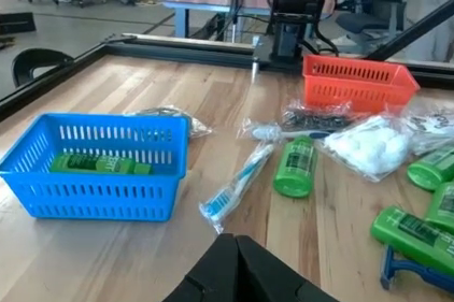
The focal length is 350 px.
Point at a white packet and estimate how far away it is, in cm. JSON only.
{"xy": [370, 146], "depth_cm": 39.4}
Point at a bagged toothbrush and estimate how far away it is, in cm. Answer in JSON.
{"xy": [217, 207], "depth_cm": 31.9}
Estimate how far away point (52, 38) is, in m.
3.645
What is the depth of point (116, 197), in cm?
29.6
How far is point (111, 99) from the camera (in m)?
0.553
